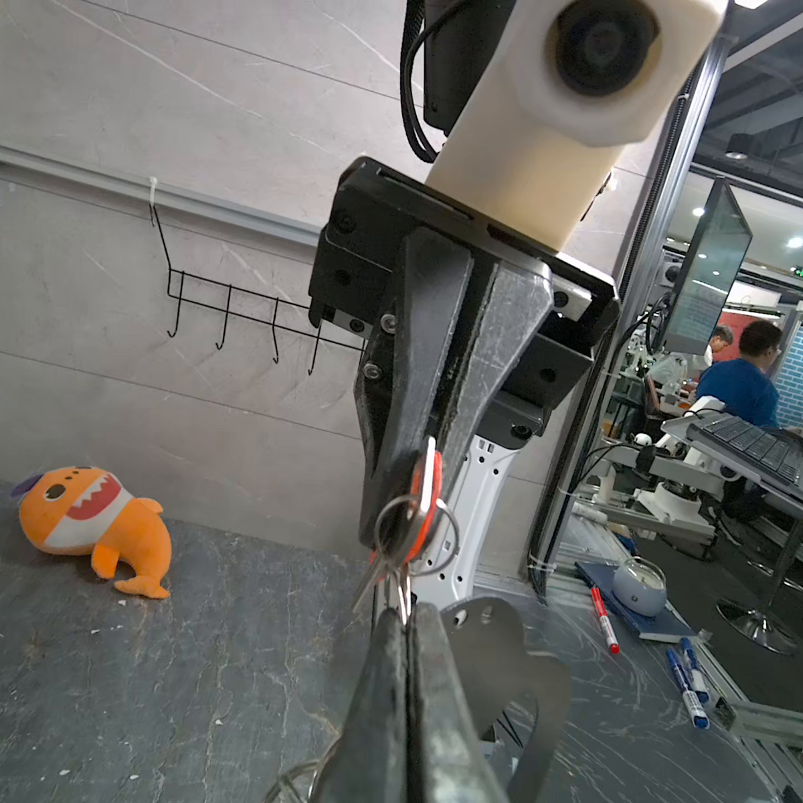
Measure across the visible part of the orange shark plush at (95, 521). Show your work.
Physical span ≈ 21.7 cm
Edges: (20, 483), (170, 560)
Span in pixels = √((170 - 20)² + (560 - 483)²) = 169 px
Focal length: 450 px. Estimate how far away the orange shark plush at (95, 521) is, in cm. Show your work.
Depth = focal length × physical span / span in pixels = 450 × 21.7 / 169 = 57.8 cm
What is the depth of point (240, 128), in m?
0.675
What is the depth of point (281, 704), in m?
0.495
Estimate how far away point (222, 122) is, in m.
0.674
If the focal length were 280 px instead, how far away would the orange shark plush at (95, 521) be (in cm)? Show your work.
Depth = focal length × physical span / span in pixels = 280 × 21.7 / 169 = 36.0 cm
